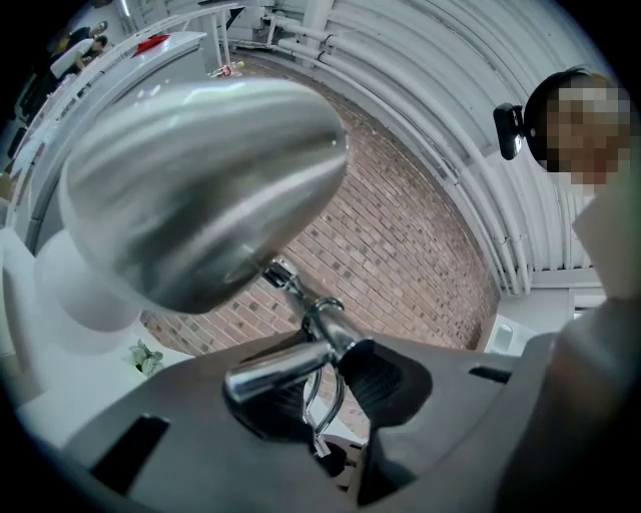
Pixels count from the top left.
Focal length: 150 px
<question>Give me the depth of pixel (347, 188).
Options: 60.8 inches | 109.6 inches | 197.7 inches | 33.7 inches</question>
<answer>33.7 inches</answer>
<question>Could you check which is nearer to the camera, pixel (366, 242) or pixel (425, 201)?
Options: pixel (425, 201) | pixel (366, 242)</question>
<answer>pixel (366, 242)</answer>
<question>Any idea how far pixel (425, 201) is from pixel (444, 275)?
Options: 23.8 inches | 44.8 inches</question>
<answer>23.8 inches</answer>
<question>farther from camera: pixel (383, 248) or pixel (444, 275)?
Options: pixel (383, 248) | pixel (444, 275)</question>
<answer>pixel (444, 275)</answer>
<question>Can you tell how far pixel (423, 338) is from the camera?
Options: 57.6 inches | 148.4 inches | 92.5 inches | 35.9 inches</question>
<answer>35.9 inches</answer>
<question>Work out how far pixel (453, 182) is from the camera's viewpoint.
Options: 75.8 inches | 144.6 inches | 275.9 inches | 39.7 inches</question>
<answer>39.7 inches</answer>
